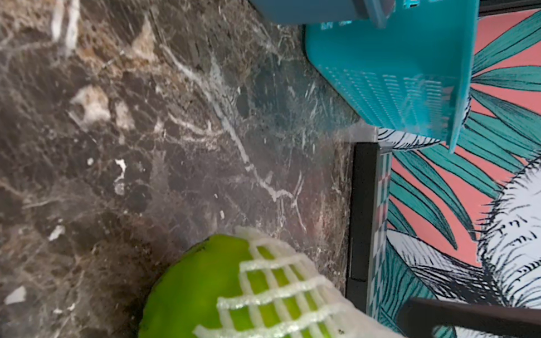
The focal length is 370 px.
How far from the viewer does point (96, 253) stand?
11.8 cm

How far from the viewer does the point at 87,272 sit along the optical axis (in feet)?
0.374

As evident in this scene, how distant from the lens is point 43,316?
3.88 inches

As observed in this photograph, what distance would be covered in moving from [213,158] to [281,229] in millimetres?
113

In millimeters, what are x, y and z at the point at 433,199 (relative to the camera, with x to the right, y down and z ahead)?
(270, 54, 716)

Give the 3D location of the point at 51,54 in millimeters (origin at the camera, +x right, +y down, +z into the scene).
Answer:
(-63, -31, 101)

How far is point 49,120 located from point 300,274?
0.093 metres

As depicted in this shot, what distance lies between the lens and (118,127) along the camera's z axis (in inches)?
4.97

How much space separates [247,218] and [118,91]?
0.403 ft

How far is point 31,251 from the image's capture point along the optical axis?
0.095 m

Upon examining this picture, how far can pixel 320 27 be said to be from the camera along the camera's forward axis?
0.962 feet

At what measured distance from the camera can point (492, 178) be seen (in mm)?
695

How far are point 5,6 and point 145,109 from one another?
0.058 m

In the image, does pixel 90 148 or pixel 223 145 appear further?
pixel 223 145

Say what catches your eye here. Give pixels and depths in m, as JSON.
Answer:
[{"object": "green custard apple", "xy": [189, 285], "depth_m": 0.120}]

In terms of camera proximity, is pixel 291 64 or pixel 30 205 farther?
pixel 291 64

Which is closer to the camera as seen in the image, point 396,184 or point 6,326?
point 6,326

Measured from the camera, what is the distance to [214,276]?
0.121 metres
